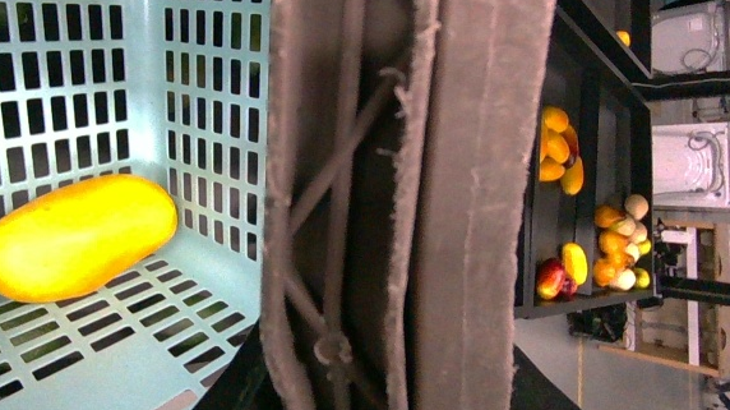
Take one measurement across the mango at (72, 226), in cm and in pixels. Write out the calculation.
Real span: about 6.4 cm
Edge pixels: (56, 189), (99, 288)
Span in pixels = sqrt((99 - 56)^2 + (288 - 189)^2) = 108 px
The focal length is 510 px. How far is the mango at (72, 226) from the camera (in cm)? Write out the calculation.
Distance = focal length * real span / span in pixels = 510 * 6.4 / 108 = 30.2 cm
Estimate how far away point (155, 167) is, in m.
0.351
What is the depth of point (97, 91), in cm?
31.7
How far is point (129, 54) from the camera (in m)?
0.326
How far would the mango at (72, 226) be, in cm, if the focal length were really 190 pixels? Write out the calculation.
Distance = focal length * real span / span in pixels = 190 * 6.4 / 108 = 11.3 cm
